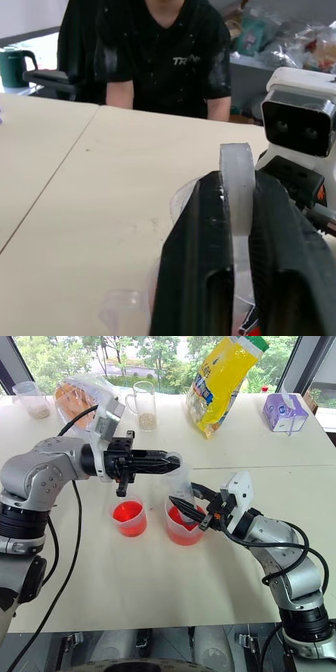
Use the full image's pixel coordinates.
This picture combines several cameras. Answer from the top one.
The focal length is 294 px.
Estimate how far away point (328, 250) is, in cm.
6.6
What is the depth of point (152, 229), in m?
0.331
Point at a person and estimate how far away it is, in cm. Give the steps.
Position in the image: (164, 45)
Opposite edges: (95, 49), (229, 49)
Size in the image = 229 − 95 = 134 px
True size ≈ 39.4 cm
Distance = focal length × true size ÷ size in the image = 294 × 39.4 ÷ 134 = 86.4 cm
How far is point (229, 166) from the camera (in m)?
0.089
